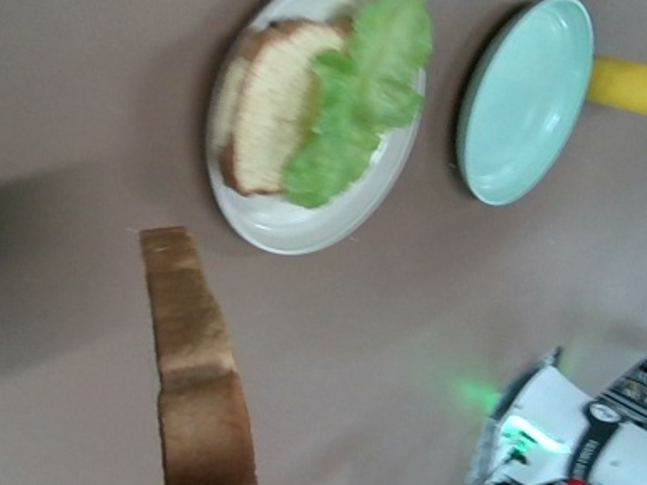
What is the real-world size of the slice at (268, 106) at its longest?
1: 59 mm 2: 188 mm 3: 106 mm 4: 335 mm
3: 106 mm
